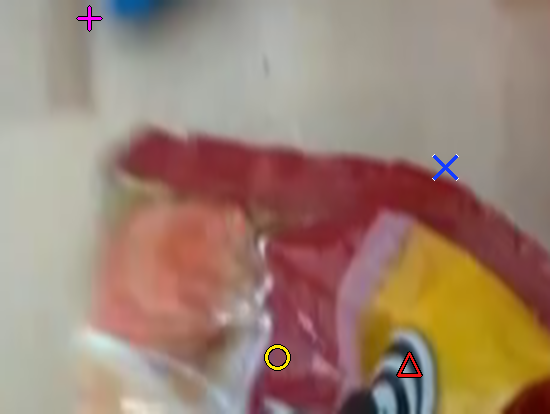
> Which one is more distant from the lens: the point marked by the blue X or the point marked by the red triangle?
Farther: the point marked by the blue X
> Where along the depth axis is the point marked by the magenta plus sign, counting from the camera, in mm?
Around 177mm.
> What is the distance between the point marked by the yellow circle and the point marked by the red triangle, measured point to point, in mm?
I'd say 34mm.
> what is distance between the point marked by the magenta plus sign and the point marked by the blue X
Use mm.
84mm
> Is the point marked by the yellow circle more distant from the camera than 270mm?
no
